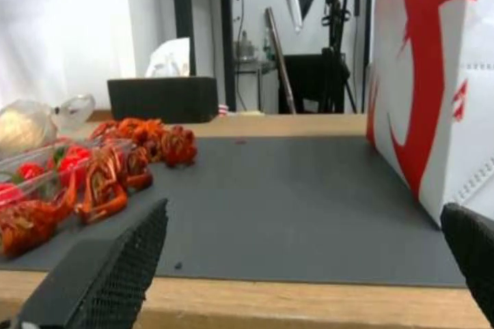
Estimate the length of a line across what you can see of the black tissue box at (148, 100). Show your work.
True span ~ 23.9 cm
Edges: (111, 102), (217, 99)
Span in pixels = sqrt((217 - 111)**2 + (102 - 99)**2) = 106 px
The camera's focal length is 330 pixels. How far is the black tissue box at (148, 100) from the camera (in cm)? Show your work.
Distance from the camera = focal length * true span / span in pixels = 330 * 23.9 / 106 = 74.4 cm
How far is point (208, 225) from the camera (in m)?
0.294
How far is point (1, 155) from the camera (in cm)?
51.7
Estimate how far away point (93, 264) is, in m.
0.083
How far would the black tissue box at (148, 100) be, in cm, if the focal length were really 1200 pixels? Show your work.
Distance from the camera = focal length * true span / span in pixels = 1200 * 23.9 / 106 = 270.6 cm
